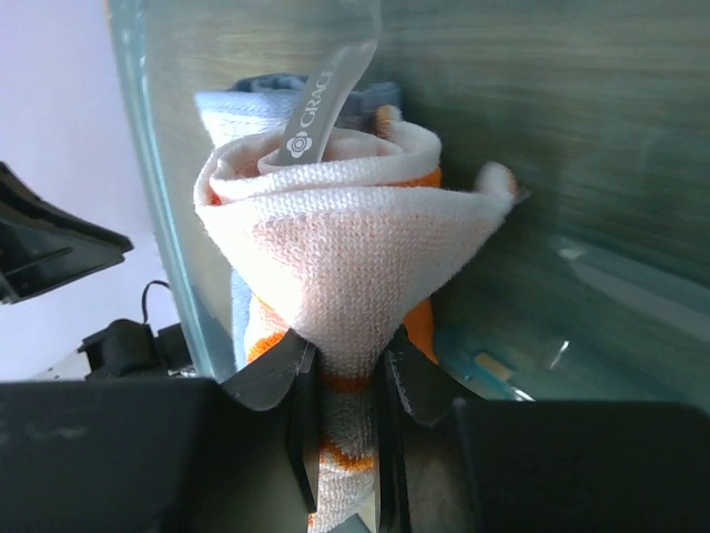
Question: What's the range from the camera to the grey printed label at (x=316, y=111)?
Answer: 120 mm.

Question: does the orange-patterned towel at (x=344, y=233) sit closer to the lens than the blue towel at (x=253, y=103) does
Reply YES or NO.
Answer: YES.

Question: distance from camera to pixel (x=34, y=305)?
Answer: 763 mm.

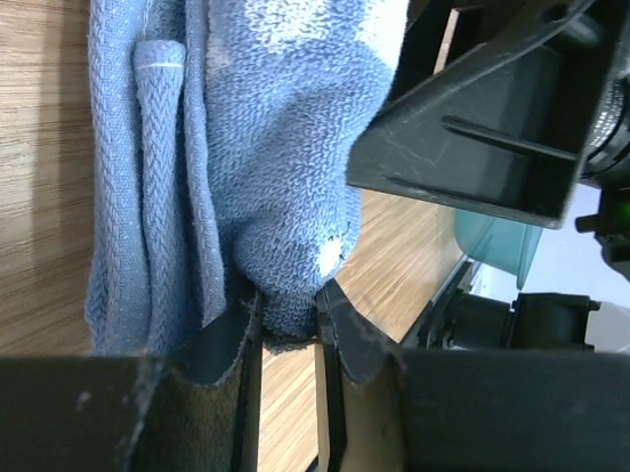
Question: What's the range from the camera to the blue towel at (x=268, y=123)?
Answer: 114 mm.

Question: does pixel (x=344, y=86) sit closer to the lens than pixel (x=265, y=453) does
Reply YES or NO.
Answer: YES.

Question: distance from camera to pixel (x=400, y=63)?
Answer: 182 mm.

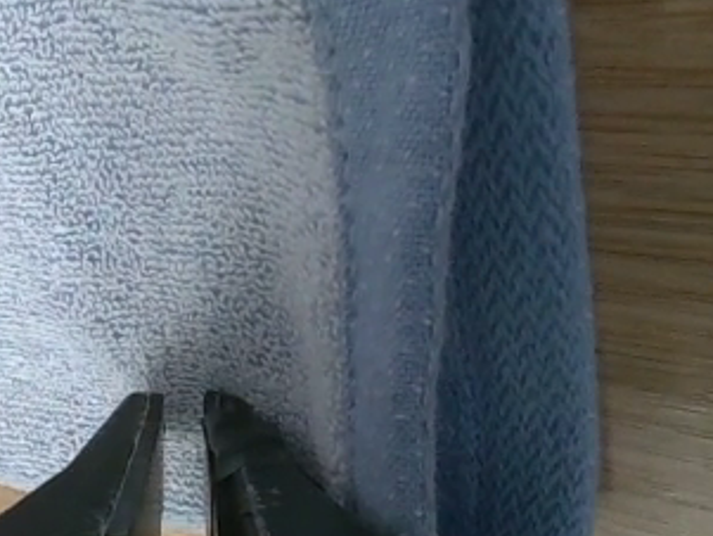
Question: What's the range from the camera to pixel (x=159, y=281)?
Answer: 135 mm.

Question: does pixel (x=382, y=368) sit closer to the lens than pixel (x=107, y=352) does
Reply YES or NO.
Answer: YES.

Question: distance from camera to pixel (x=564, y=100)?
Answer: 97 mm.

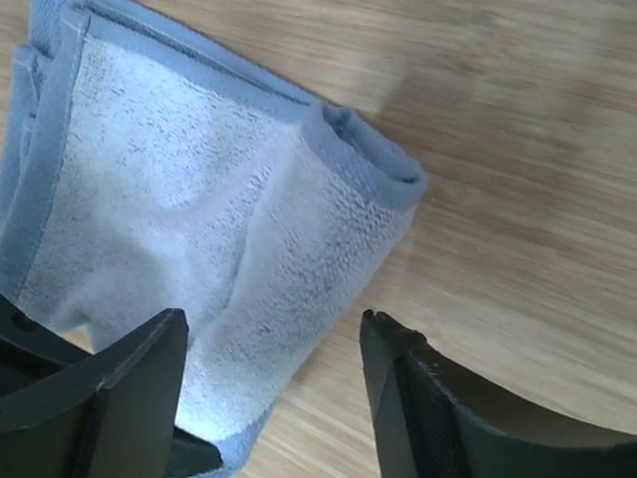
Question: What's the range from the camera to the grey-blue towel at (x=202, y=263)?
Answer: 194 mm.

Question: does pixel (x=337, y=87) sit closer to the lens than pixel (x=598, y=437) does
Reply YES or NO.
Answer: NO.

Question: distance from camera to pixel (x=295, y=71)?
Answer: 168 mm.

